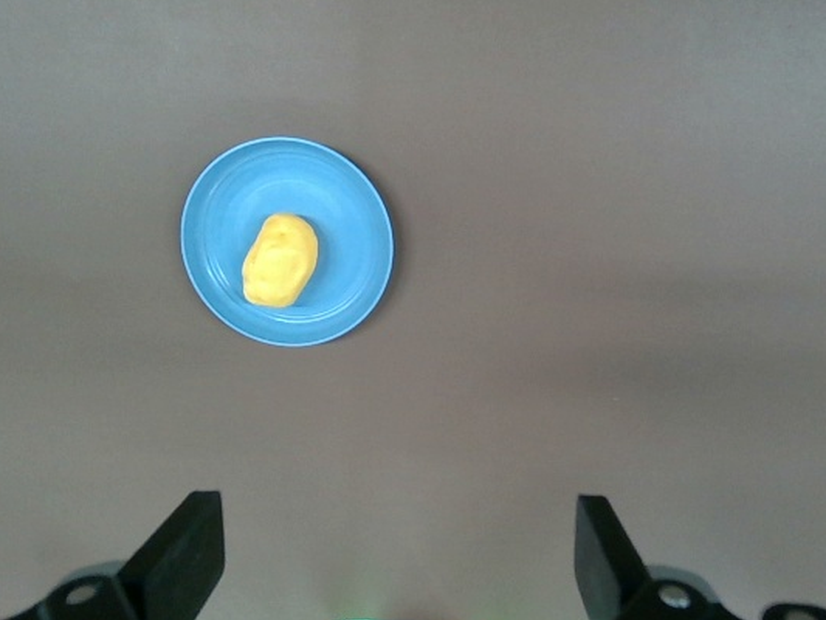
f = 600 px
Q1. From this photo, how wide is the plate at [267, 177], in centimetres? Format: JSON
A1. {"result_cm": 20.1}

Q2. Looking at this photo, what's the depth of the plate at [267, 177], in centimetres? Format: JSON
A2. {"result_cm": 56.3}

